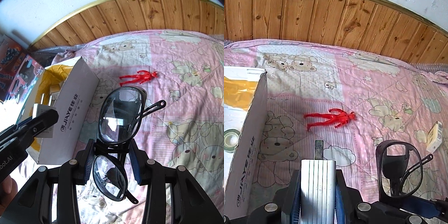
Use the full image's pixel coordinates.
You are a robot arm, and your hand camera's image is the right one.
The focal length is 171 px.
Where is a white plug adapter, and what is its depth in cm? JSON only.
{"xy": [317, 190], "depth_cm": 10.1}
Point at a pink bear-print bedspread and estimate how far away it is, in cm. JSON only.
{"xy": [386, 97], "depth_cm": 47.0}
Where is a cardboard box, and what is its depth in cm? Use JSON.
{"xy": [246, 161], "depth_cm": 22.0}
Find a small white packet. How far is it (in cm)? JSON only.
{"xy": [435, 136], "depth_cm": 36.6}
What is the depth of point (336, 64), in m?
0.511
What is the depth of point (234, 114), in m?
0.345
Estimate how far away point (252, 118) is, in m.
0.228
